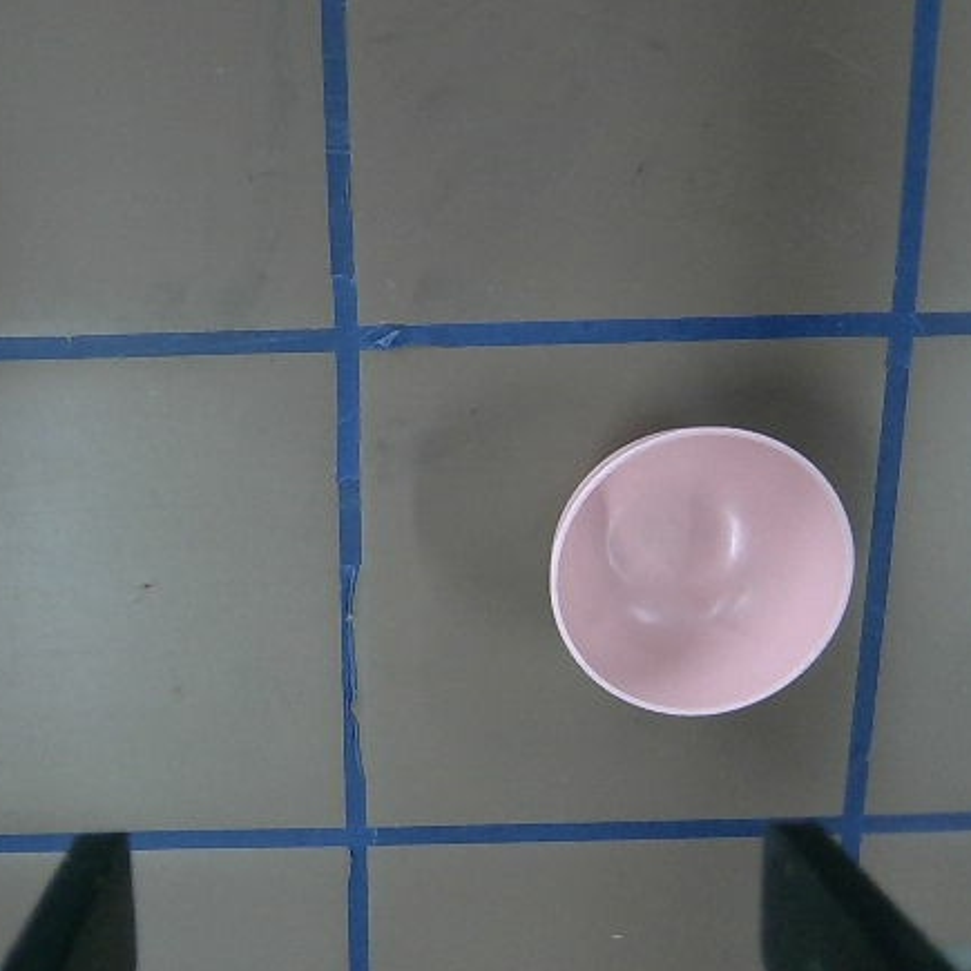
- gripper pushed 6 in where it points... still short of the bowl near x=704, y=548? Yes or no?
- Yes
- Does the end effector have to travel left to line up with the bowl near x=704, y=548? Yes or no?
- No
